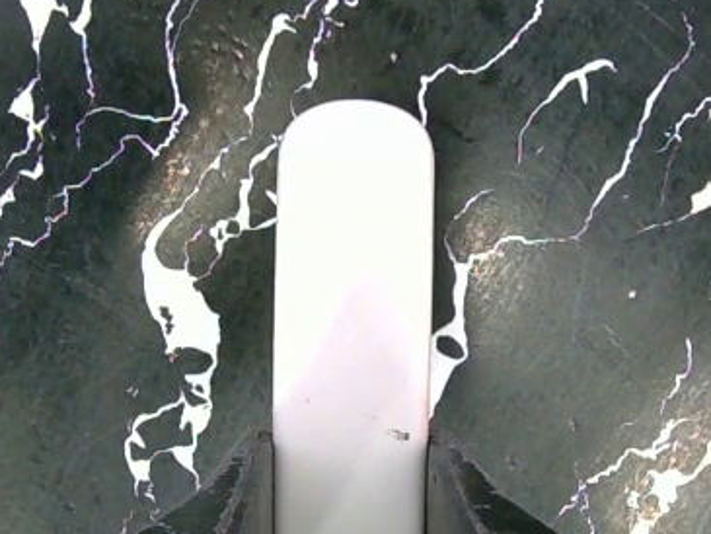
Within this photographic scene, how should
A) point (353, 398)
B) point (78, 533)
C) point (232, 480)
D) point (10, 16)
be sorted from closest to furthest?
point (232, 480)
point (353, 398)
point (10, 16)
point (78, 533)

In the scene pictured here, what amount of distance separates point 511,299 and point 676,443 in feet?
0.185

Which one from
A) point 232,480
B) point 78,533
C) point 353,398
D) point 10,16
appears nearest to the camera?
point 232,480

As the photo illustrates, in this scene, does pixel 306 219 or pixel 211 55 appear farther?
pixel 211 55

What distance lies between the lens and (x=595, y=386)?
181 millimetres

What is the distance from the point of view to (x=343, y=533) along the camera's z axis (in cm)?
13.8

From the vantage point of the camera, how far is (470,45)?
0.168 meters

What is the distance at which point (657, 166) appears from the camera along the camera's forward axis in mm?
171

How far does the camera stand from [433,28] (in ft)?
0.549

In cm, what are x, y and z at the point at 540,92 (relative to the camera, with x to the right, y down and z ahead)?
(4.0, -3.7, 16.9)

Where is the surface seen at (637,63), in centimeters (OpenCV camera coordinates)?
(6.0, -4.3, 16.7)

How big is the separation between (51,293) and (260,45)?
0.245 ft

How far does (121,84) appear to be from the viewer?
17.1 cm

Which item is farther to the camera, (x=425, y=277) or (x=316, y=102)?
(x=316, y=102)

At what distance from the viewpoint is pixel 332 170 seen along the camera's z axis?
142mm

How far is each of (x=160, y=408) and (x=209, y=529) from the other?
0.323 feet

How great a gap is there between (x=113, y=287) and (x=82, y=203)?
0.020 metres

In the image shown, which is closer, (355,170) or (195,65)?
(355,170)

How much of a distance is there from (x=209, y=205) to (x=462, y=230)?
0.058 m

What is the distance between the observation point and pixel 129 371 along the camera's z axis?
0.604 ft

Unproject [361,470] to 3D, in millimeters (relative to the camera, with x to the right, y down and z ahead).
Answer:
(1, 38, 139)

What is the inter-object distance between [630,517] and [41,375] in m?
0.152

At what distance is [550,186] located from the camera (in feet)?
0.566
